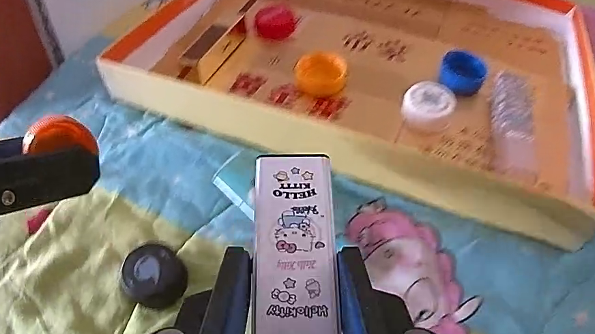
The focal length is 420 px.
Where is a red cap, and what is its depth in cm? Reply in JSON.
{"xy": [276, 21], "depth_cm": 28.8}
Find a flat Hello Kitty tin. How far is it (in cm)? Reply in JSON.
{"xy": [297, 275], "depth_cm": 11.6}
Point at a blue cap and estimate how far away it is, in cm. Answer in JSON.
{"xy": [464, 72], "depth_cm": 25.5}
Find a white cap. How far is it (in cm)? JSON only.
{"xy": [428, 105], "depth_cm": 22.6}
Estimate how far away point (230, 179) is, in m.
0.20
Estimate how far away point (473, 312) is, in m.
0.16
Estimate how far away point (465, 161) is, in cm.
21.4
